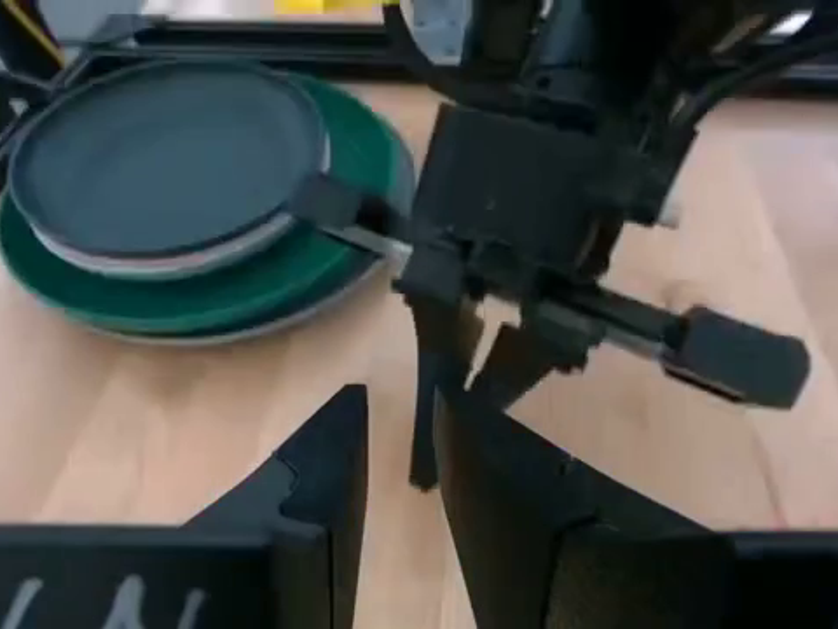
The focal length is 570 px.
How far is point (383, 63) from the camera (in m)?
0.49
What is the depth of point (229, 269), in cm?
32.4
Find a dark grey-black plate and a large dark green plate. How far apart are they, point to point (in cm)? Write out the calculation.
Dark grey-black plate: pixel (163, 159), depth: about 37.1 cm
Large dark green plate: pixel (222, 299), depth: about 31.0 cm
Gap in the image plane: about 10.8 cm
Depth gap = 37.1 - 31.0 = 6.1 cm
Total distance = sqrt(gap in the image plane^2 + depth gap^2) = sqrt(10.8^2 + 6.1^2) = 12.4 cm
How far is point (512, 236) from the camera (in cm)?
16.8
